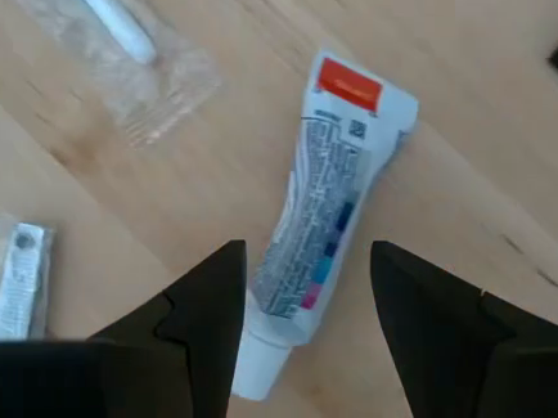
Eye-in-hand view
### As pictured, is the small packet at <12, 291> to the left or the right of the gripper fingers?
left

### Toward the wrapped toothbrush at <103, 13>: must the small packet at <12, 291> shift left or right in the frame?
right

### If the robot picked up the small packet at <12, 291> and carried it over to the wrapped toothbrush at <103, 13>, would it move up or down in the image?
up

